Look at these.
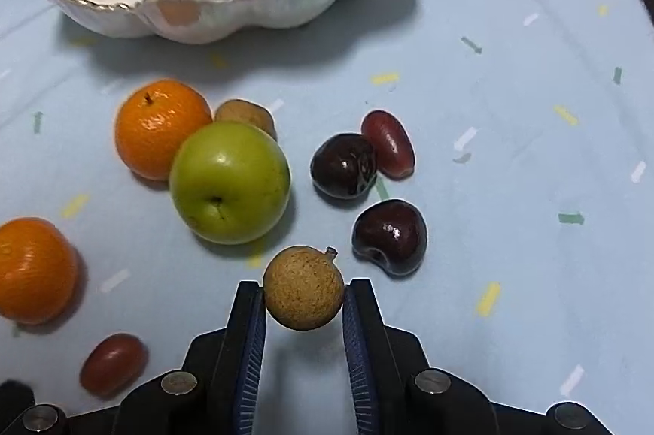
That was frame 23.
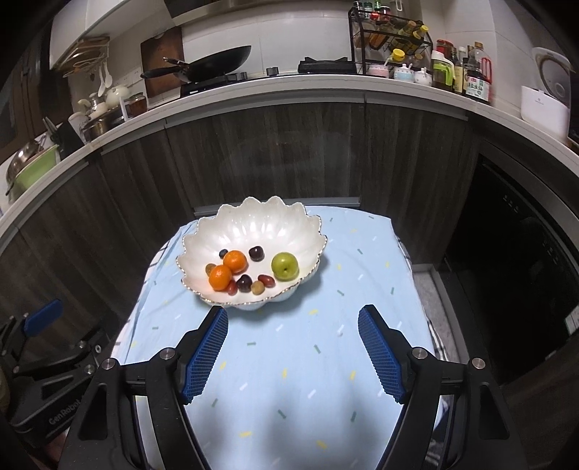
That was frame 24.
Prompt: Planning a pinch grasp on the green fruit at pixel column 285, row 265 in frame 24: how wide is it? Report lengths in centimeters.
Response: 4.7 cm wide.

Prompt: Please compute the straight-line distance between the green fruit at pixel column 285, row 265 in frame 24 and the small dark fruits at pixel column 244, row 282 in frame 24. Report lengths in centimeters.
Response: About 7.8 cm.

